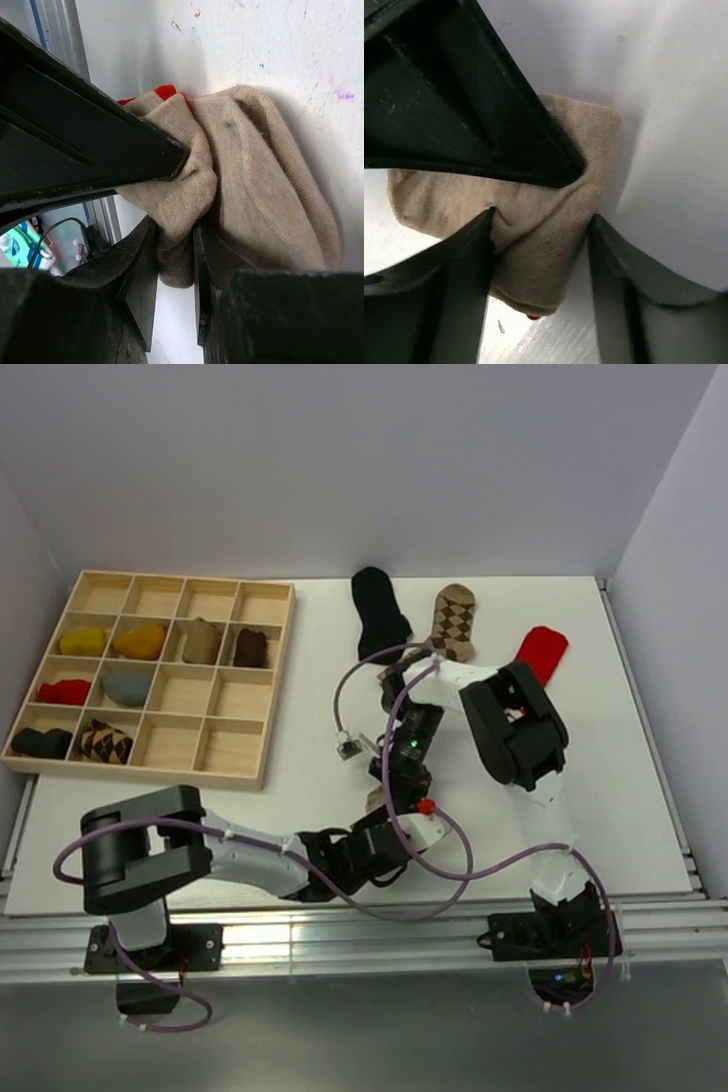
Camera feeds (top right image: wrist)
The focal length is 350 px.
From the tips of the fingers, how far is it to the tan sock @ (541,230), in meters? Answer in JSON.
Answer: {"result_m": 0.010}
